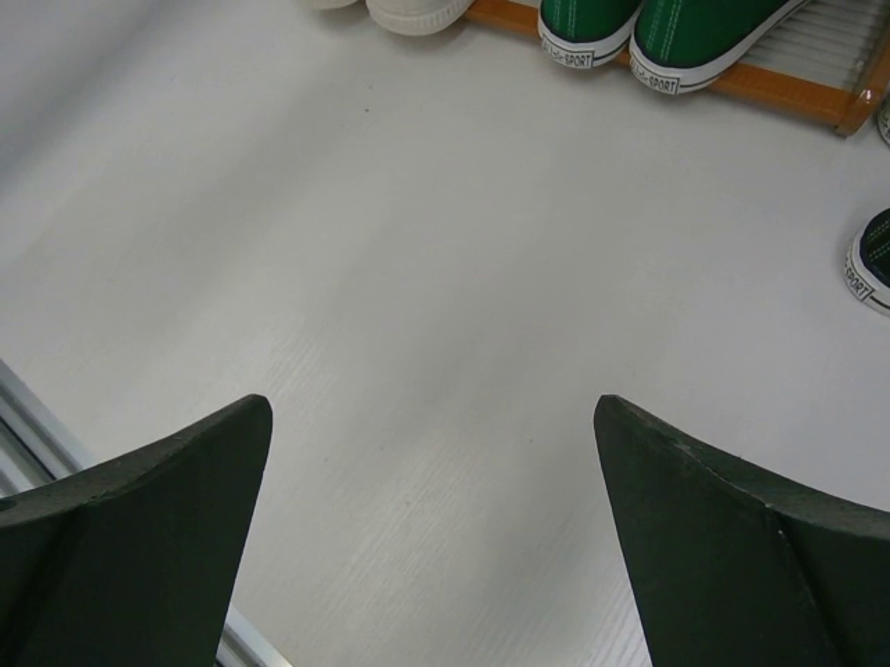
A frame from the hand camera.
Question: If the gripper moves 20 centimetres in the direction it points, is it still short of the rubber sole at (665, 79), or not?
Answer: yes

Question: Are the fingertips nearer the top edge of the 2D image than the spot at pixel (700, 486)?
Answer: yes

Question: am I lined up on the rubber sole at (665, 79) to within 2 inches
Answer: no

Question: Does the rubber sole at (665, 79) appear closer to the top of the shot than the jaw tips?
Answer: yes

